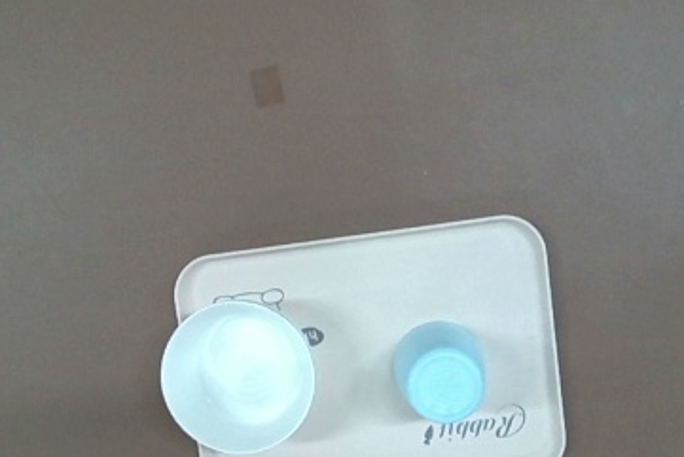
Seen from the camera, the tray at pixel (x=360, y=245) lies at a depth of 60.2 cm.
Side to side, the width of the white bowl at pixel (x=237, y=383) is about 11.9 cm.
